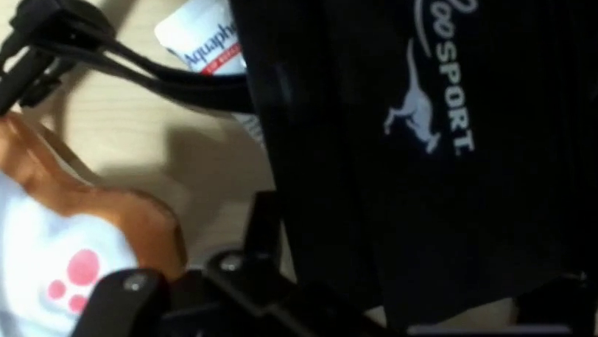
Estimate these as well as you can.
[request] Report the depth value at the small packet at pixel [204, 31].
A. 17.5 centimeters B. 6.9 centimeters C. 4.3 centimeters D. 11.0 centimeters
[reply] A
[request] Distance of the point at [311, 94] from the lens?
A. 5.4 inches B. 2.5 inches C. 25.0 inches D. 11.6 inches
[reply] A
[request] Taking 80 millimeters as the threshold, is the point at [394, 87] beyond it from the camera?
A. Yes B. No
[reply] A
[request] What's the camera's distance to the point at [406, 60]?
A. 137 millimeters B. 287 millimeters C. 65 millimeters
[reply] A
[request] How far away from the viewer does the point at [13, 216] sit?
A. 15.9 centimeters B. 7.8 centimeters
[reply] A
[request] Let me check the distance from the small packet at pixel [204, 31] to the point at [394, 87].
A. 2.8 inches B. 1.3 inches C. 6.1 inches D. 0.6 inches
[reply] A
